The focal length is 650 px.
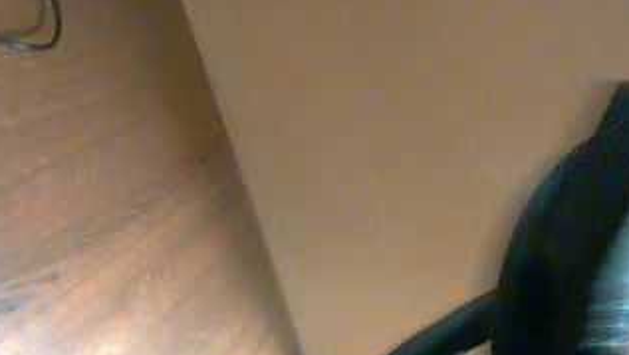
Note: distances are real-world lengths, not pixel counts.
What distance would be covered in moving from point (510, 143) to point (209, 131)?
1.225ft

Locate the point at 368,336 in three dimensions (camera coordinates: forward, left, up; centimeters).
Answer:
(91.5, -7.2, -21.8)

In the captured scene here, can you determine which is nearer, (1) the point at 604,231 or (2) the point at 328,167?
(1) the point at 604,231

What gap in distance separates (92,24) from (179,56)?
0.161 m

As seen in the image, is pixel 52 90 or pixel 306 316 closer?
pixel 52 90

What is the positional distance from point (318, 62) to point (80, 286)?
40.7 cm

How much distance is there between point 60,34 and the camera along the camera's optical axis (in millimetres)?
606

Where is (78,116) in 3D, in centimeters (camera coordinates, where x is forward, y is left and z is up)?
(60.9, 22.9, 6.0)

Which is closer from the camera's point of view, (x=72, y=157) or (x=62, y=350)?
(x=62, y=350)

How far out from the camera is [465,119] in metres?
0.779

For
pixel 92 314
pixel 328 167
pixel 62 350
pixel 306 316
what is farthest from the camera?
pixel 306 316

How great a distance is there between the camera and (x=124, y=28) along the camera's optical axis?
0.705 meters

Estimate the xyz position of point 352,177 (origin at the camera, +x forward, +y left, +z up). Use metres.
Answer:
(0.849, -0.048, 0.001)

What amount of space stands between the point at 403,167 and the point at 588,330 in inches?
28.77

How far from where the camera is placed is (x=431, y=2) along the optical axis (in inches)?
29.53

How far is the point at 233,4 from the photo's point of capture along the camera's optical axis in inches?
32.61

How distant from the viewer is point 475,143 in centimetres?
78.4

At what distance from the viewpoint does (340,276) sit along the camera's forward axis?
0.901 meters

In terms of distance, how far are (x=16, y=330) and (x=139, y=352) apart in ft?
0.499

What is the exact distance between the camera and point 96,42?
652mm

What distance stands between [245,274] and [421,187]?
0.253 metres

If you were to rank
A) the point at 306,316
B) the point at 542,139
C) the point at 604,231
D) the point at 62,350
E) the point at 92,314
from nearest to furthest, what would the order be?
the point at 604,231 → the point at 62,350 → the point at 92,314 → the point at 542,139 → the point at 306,316

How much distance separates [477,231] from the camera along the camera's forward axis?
32.16 inches
